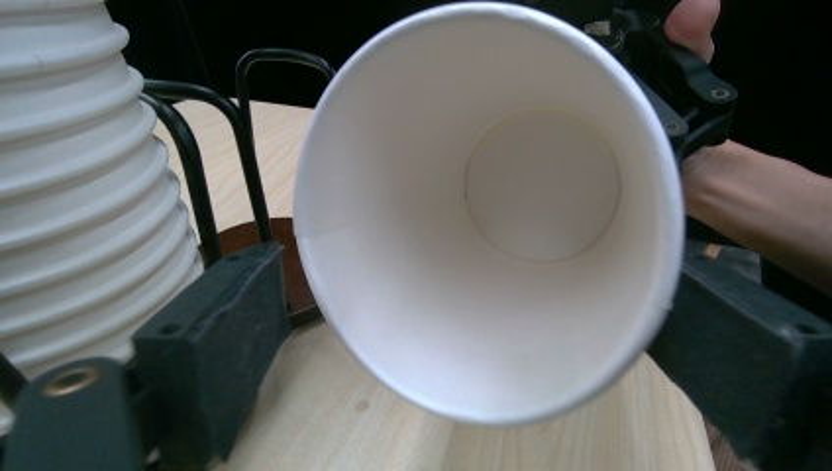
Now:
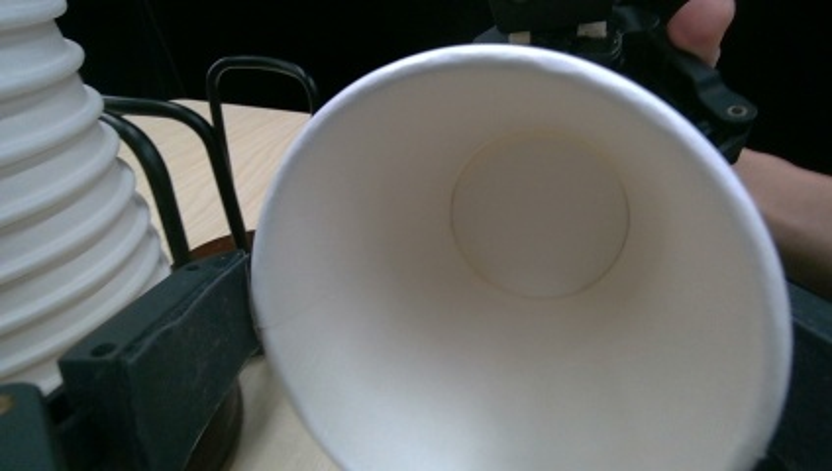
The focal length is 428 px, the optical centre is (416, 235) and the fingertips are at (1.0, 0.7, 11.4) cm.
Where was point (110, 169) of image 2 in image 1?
[147, 142]
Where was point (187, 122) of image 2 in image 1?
[216, 104]
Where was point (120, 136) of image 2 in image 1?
[157, 114]
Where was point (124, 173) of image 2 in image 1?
[159, 148]
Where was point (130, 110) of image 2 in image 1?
[166, 93]
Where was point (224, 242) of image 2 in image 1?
[247, 228]
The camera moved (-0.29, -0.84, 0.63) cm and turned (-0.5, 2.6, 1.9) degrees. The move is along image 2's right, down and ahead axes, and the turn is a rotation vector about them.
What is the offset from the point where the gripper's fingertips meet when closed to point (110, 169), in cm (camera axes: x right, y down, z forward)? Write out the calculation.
Match in image 1: (147, 142)
Lens distortion: small
Corrected for the turn = (147, 142) rotated by (0.5, -2.6, -1.9) degrees = (115, 145)
Shift in y = 145 - 169 = -24 px
Pixels from centre = 145 - 235 = -90 px
Depth = (focal length · move down - pixels from centre · move ahead) / shift = (428 · (-0.84) - (-90) · 0.63) / (-24) = (-359.52 - (-56.7)) / (-24) = -302.82 / (-24) = 12.6 cm
Right of the camera = (x - centre x) · depth / focal length = (110 - 416) · 12.6 / 428 = -9.0 cm
Down from the camera = (y - centre y) · depth / focal length = (169 - 235) · 12.6 / 428 = -1.9 cm
Offset = (right, down, depth) - fingertips = (-9.0, -1.9, 12.6) - (1.0, 0.7, 11.4) = (-10.0, -2.6, 1.2) cm
Between the fingers? no
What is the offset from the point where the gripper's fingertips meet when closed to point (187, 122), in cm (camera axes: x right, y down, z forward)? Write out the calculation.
Match in image 1: (216, 104)
Lens distortion: small
Corrected for the turn = (216, 104) rotated by (0.5, -2.6, -1.9) degrees = (187, 104)
Shift in y = 104 - 122 = -18 px
Pixels from centre = 104 - 235 = -131 px
Depth = (focal length · move down - pixels from centre · move ahead) / shift = (428 · (-0.84) - (-131) · 0.63) / (-18) = (-359.52 - (-82.53)) / (-18) = -276.99 / (-18) = 15.4 cm
Right of the camera = (x - centre x) · depth / focal length = (187 - 416) · 15.4 / 428 = -8.2 cm
Down from the camera = (y - centre y) · depth / focal length = (122 - 235) · 15.4 / 428 = -4.1 cm
Offset = (right, down, depth) - fingertips = (-8.2, -4.1, 15.4) - (1.0, 0.7, 11.4) = (-9.2, -4.8, 4.0) cm
Between the fingers? no
